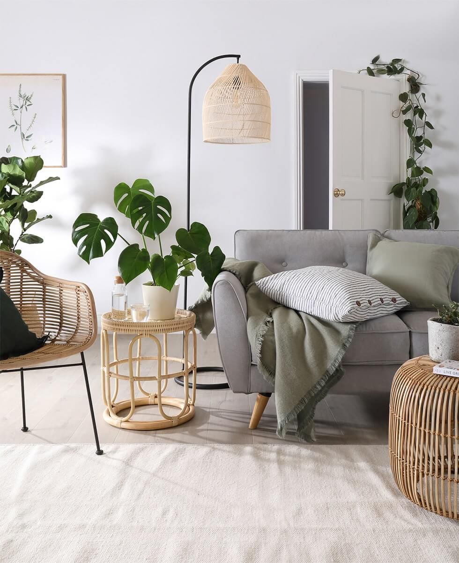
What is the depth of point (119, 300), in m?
2.432
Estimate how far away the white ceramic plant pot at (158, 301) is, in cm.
235.0
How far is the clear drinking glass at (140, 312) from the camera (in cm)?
230.9
